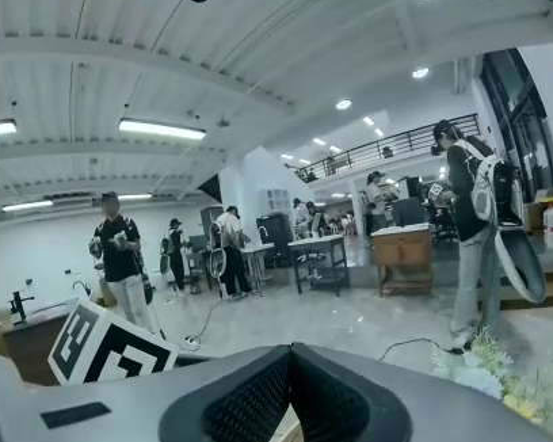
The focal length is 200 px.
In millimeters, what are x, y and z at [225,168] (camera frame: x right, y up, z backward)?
(-1094, 1131, -4357)

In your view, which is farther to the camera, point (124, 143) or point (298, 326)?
point (124, 143)

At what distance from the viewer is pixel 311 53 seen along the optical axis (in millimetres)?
1965

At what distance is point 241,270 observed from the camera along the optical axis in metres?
3.304

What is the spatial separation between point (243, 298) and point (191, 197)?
3.400 metres

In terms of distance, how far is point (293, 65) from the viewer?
214.9cm

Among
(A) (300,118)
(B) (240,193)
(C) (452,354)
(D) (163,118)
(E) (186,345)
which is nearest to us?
(C) (452,354)

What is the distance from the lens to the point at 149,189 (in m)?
4.558

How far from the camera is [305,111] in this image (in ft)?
9.570

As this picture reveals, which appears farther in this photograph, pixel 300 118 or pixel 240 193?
pixel 240 193

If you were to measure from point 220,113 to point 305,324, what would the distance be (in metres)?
3.002

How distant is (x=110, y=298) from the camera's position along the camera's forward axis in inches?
155.52

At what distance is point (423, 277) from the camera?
196.8cm

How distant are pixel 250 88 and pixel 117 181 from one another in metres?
3.765

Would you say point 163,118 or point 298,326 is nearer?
point 298,326

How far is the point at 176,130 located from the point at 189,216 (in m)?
3.063

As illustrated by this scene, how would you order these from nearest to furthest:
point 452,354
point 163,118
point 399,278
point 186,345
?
point 452,354
point 186,345
point 399,278
point 163,118

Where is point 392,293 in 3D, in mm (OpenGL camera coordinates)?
(1363, -836, -2097)

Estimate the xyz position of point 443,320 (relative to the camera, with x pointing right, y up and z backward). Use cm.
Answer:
(138.8, -80.1, -126.7)

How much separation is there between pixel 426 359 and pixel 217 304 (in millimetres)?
2803

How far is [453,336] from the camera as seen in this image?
1030 mm

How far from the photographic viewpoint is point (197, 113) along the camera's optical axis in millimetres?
2715

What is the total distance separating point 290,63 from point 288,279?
3108mm
